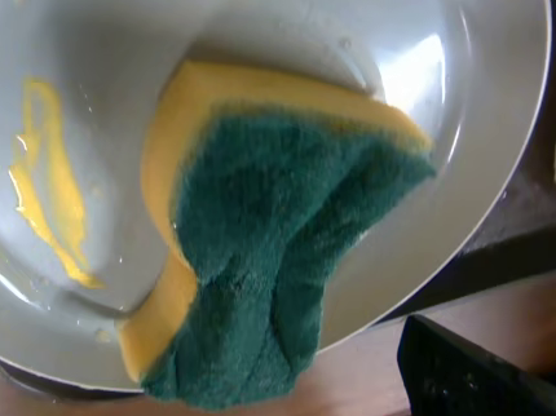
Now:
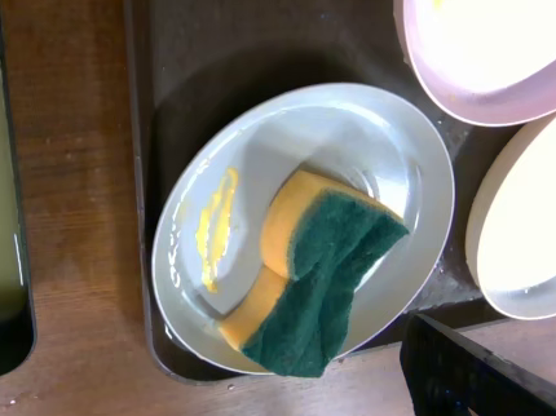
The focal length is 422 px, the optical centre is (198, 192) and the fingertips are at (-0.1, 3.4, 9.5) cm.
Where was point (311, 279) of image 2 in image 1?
[229, 282]
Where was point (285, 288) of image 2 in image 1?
[197, 290]
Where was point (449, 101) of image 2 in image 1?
out of view
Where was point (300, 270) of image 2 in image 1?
[202, 273]
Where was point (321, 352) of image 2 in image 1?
[284, 360]
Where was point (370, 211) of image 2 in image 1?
[338, 140]
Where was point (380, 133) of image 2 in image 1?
out of view
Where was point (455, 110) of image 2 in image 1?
out of view
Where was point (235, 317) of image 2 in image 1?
[141, 320]
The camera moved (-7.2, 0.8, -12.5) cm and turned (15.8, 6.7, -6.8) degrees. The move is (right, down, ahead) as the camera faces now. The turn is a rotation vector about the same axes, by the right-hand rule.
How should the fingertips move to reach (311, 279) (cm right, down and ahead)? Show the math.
Same point in image 1: (229, 282)
Lens distortion: small
With the camera's turn undone = (229, 282) rotated by (-15.8, -6.7, 6.8) degrees = (161, 415)
Parallax in x = 161 - 311 = -150 px
Pixels from centre = 161 - 198 = -37 px
Depth = (focal length × move right - pixels from centre × move ahead) / parallax = (422 × (-7.2) - (-37) × (-12.5)) / (-150) = (-3038.4 - 462.5) / (-150) = -3500.9 / (-150) = 23.3 cm
Right of the camera = (x - centre x) × depth / focal length = (311 - 198) × 23.3 / 422 = 6.2 cm
Down from the camera = (y - centre y) × depth / focal length = (279 - 192) × 23.3 / 422 = 4.8 cm
Offset = (right, down, depth) - fingertips = (6.2, 4.8, 23.3) - (-0.1, 3.4, 9.5) = (6.3, 1.4, 13.8) cm
Between the fingers? no
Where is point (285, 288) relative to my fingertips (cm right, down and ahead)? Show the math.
Same point in image 1: (197, 290)
Lens distortion: small
With the camera's turn undone = (197, 290) rotated by (-15.8, -6.7, 6.8) degrees = (124, 422)
Parallax in x = 124 - 285 = -161 px
Pixels from centre = 124 - 198 = -74 px
Depth = (focal length × move right - pixels from centre × move ahead) / parallax = (422 × (-7.2) - (-74) × (-12.5)) / (-161) = (-3038.4 - 925) / (-161) = -3963.4 / (-161) = 24.6 cm
Right of the camera = (x - centre x) × depth / focal length = (285 - 198) × 24.6 / 422 = 5.1 cm
Down from the camera = (y - centre y) × depth / focal length = (288 - 192) × 24.6 / 422 = 5.6 cm
Offset = (right, down, depth) - fingertips = (5.1, 5.6, 24.6) - (-0.1, 3.4, 9.5) = (5.2, 2.2, 15.1) cm
Between the fingers? no
